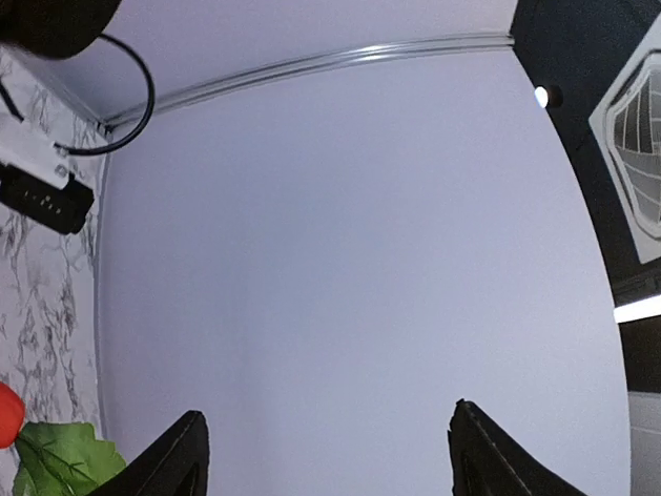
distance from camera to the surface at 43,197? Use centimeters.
13.8 cm.
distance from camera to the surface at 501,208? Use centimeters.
58.7 cm.
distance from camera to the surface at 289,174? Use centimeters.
65.8 cm.
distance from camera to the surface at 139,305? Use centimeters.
62.5 cm.
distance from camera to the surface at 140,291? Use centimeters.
63.2 cm.
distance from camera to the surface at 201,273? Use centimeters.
62.6 cm.
